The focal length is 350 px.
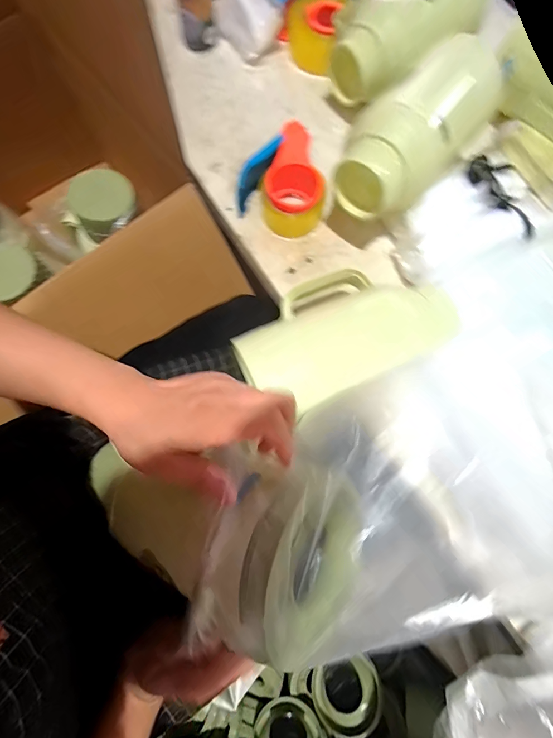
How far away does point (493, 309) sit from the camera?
19.52 inches

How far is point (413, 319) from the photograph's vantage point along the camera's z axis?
37.3 cm

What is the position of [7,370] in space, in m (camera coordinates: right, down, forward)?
(-0.211, 0.002, 0.271)

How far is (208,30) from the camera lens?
0.609 meters

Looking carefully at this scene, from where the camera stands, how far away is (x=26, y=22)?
1.819 feet

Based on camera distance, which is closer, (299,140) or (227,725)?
(299,140)

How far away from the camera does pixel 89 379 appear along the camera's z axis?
26.8 cm

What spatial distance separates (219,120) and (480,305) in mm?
519

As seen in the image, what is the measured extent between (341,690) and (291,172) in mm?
941

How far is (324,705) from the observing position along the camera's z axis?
2.234 ft

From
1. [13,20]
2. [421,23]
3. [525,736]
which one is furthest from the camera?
[13,20]

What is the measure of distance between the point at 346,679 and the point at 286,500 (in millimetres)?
709

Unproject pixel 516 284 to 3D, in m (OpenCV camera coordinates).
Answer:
(0.348, -0.122, 0.503)

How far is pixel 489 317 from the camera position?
0.492m

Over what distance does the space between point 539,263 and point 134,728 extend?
0.715 metres

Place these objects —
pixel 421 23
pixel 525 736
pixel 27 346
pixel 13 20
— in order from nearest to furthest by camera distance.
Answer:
pixel 27 346, pixel 525 736, pixel 421 23, pixel 13 20

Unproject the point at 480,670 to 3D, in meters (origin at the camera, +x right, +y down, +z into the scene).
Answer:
(0.239, 0.353, 0.406)

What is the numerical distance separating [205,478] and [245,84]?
0.710 metres

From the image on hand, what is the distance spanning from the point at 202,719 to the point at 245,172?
96.4 centimetres

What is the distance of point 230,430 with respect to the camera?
23.0 centimetres

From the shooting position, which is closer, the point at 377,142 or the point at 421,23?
the point at 377,142

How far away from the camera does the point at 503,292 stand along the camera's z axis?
1.647ft

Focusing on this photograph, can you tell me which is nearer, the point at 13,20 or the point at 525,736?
the point at 525,736
